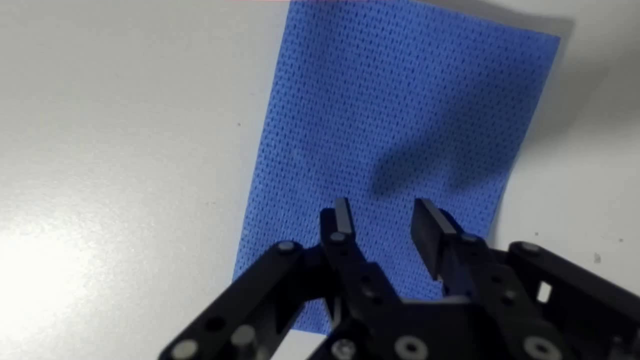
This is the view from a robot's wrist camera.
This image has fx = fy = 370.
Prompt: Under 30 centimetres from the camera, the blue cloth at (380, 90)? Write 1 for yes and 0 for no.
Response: 1

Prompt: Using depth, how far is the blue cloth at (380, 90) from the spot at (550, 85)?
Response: around 92 millimetres

